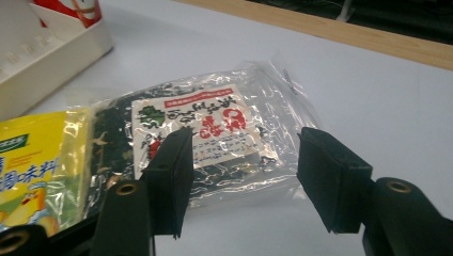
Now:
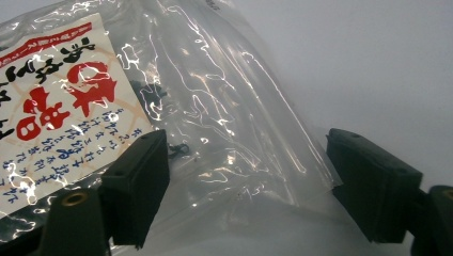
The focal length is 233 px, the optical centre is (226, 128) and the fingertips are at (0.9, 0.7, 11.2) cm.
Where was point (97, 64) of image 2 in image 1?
[238, 110]
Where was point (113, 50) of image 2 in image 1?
[246, 105]
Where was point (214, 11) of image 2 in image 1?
[295, 96]
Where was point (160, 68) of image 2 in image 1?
[267, 119]
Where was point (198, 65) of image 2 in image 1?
[286, 121]
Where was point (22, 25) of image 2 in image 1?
[196, 82]
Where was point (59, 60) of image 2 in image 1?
[218, 105]
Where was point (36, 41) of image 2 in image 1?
[205, 93]
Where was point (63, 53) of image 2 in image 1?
[219, 102]
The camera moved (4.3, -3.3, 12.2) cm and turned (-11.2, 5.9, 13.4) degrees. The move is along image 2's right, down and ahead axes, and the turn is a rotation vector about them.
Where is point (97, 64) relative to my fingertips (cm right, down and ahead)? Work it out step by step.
Same point in image 1: (238, 110)
Lens distortion: small
With the camera's turn undone = (238, 110) rotated by (11.2, -5.9, -13.4) degrees = (204, 64)
Shift in x = 204 − 97 = 107 px
Pixels from centre = 204 − 226 = -22 px
Depth = (focal length × move right − pixels from centre × move ahead) / shift = (233 × 4.3 − (-22) × 12.2) / 107 = (1001.9 − (-268.4)) / 107 = 1270.3 / 107 = 11.9 cm
Right of the camera = (x − centre x) × depth / focal length = (97 − 226) × 11.9 / 233 = -6.6 cm
Down from the camera = (y − centre y) × depth / focal length = (64 − 128) × 11.9 / 233 = -3.3 cm
From the fingertips = (right, down, depth) − fingertips = (-6.6, -3.3, 11.9) − (0.9, 0.7, 11.2) = (-7.5, -4.0, 0.7) cm
Is that point where the fingertips would close? no
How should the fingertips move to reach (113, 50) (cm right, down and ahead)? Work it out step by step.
Same point in image 1: (246, 105)
Lens distortion: small
With the camera's turn undone = (246, 105) rotated by (11.2, -5.9, -13.4) degrees = (211, 57)
Shift in x = 211 − 113 = 98 px
Pixels from centre = 211 − 226 = -15 px
Depth = (focal length × move right − pixels from centre × move ahead) / shift = (233 × 4.3 − (-15) × 12.2) / 98 = (1001.9 − (-183)) / 98 = 1184.9 / 98 = 12.1 cm
Right of the camera = (x − centre x) × depth / focal length = (113 − 226) × 12.1 / 233 = -5.9 cm
Down from the camera = (y − centre y) × depth / focal length = (50 − 128) × 12.1 / 233 = -4.1 cm
From the fingertips = (right, down, depth) − fingertips = (-5.9, -4.1, 12.1) − (0.9, 0.7, 11.2) = (-6.8, -4.8, 0.9) cm
Is that point where the fingertips would close? no
